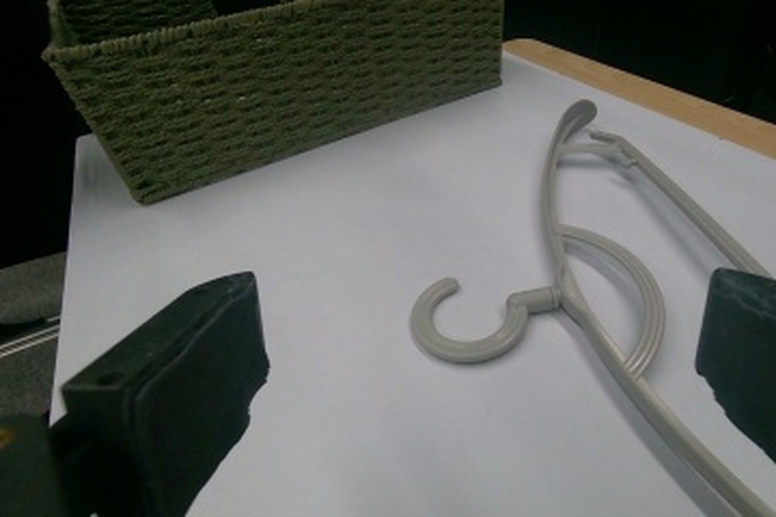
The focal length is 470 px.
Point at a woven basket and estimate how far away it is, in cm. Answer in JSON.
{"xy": [212, 91], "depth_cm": 36.5}
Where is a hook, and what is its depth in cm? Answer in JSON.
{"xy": [535, 300], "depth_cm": 25.9}
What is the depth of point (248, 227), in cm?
35.0
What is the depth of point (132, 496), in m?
0.060
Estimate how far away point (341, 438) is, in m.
0.216
